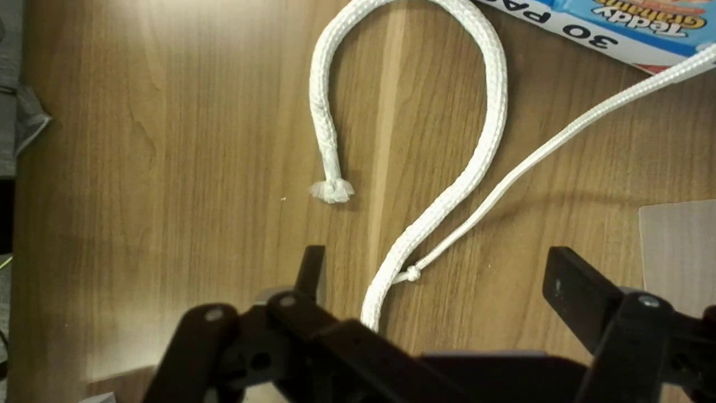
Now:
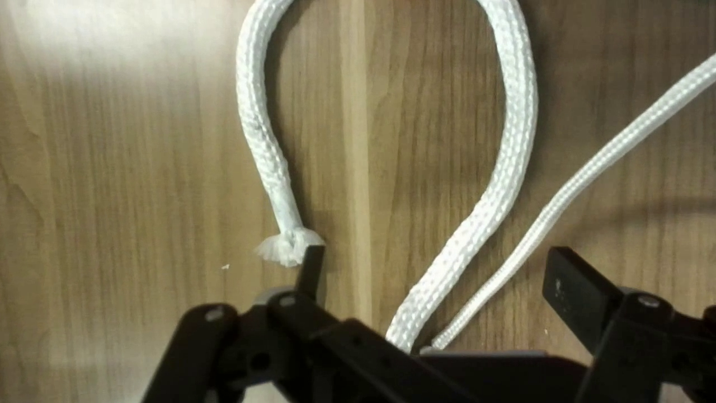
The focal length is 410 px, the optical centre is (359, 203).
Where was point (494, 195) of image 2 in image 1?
[469, 173]
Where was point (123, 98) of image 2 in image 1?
[225, 72]
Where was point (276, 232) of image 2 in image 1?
[323, 179]
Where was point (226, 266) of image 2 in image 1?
[283, 198]
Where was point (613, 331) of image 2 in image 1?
on the gripper
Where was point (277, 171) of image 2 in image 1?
[330, 138]
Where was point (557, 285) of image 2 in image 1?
on the gripper
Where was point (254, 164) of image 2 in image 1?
[314, 131]
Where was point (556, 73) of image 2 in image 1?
[521, 100]
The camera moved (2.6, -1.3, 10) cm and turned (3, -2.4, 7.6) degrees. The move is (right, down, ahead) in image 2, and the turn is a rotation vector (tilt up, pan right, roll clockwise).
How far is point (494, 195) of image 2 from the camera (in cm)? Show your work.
In image 1: (469, 173)
Lens distortion: small
Corrected for the turn = (469, 173) rotated by (-3, 2.4, -7.6) degrees = (484, 179)
Disparity in y = 179 - 195 = -16 px
Pixels from centre = 179 - 203 = -24 px
Depth = (focal length · move down - pixels from centre · move ahead) / disparity = (410 · (-1.3) - (-24) · 10) / (-16) = (-533 - (-240)) / (-16) = -293 / (-16) = 18.3 cm
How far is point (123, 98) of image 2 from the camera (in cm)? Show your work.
In image 1: (225, 72)
Lens distortion: small
Corrected for the turn = (225, 72) rotated by (-3, 2.4, -7.6) degrees = (231, 114)
Disparity in x = 231 - 123 = 108 px
Pixels from centre = 231 - 359 = -128 px
Depth = (focal length · move right - pixels from centre · move ahead) / disparity = (410 · 2.6 - (-128) · 10) / 108 = (1066 - (-1280)) / 108 = 2346 / 108 = 21.7 cm
